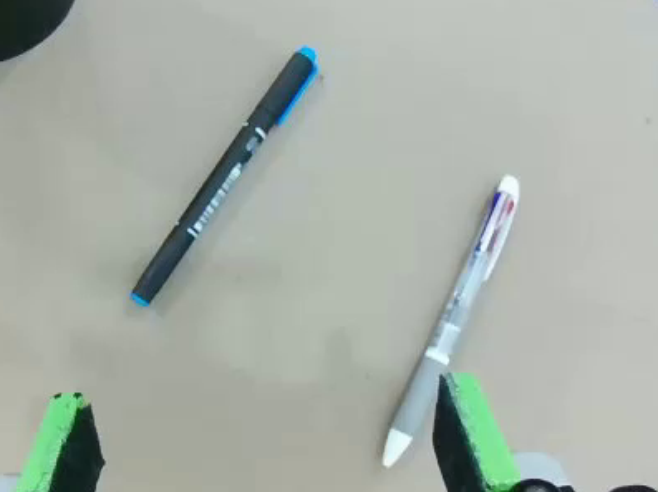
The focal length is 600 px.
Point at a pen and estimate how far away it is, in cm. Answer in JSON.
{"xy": [294, 80], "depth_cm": 25.1}
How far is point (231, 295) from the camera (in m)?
0.247
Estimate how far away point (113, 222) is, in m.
0.242
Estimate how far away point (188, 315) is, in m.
0.243
